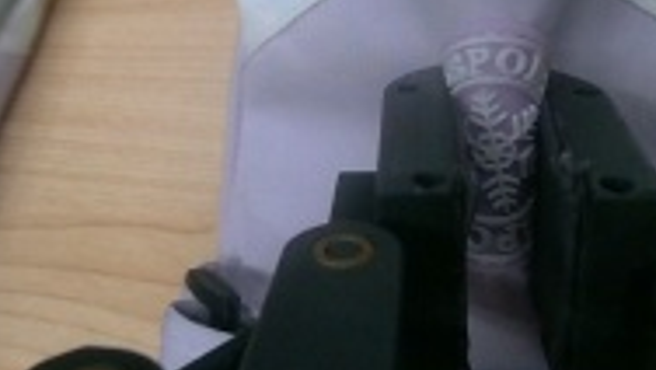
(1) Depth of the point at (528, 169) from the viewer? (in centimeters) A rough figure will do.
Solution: 9
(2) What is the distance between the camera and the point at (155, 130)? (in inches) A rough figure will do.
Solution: 10
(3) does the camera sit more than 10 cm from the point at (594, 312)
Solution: No
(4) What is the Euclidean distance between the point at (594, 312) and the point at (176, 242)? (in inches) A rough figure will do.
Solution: 7
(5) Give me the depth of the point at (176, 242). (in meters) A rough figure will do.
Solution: 0.23
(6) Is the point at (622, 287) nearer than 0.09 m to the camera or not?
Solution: Yes
